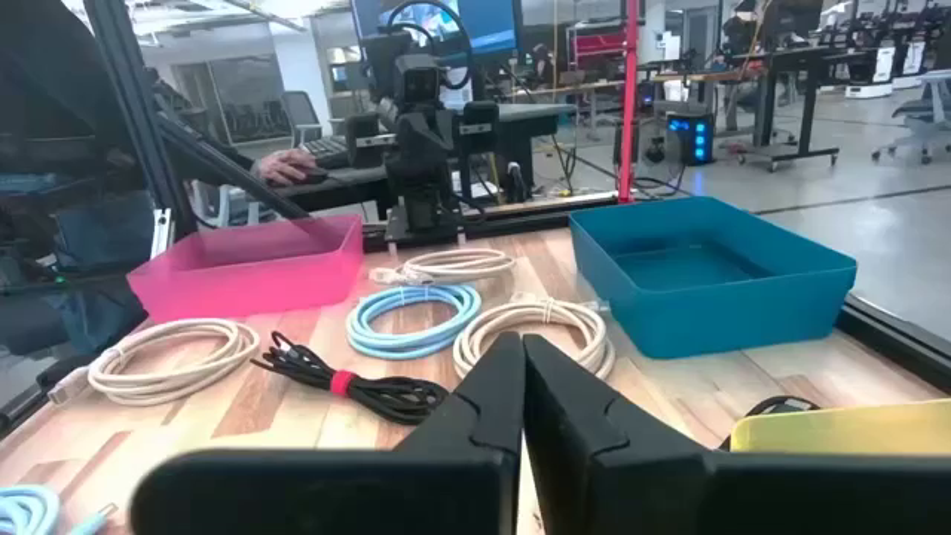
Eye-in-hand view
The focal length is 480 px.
Give me the depth of the yellow tray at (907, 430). [centimeters]
24.4

Move the end effector until it points at the yellow tray — how far in each direction, sideways and vertical, in centimeters? Count right and up as positive.
[20.9, -10.6]

